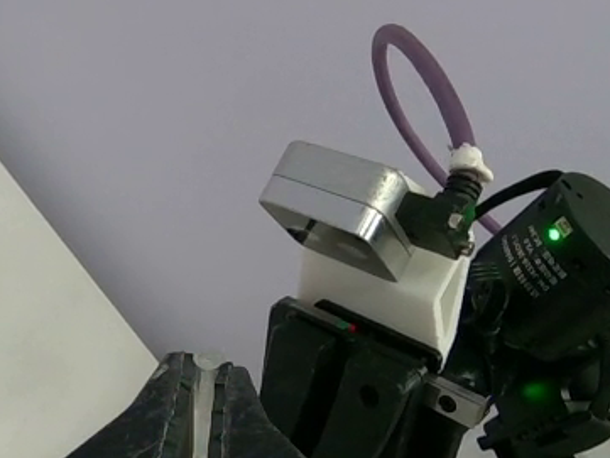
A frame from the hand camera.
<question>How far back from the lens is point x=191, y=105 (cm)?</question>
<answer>Roughly 75.3 cm from the viewpoint.</answer>
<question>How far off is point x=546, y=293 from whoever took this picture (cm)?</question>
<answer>It's roughly 26.3 cm from the lens.</answer>
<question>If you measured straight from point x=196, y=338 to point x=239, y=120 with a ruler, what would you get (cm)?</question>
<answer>About 27.7 cm apart.</answer>
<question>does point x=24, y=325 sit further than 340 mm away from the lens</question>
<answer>yes</answer>
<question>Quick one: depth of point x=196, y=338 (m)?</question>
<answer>Around 0.829 m.</answer>
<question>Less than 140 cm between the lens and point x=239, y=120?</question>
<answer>yes</answer>
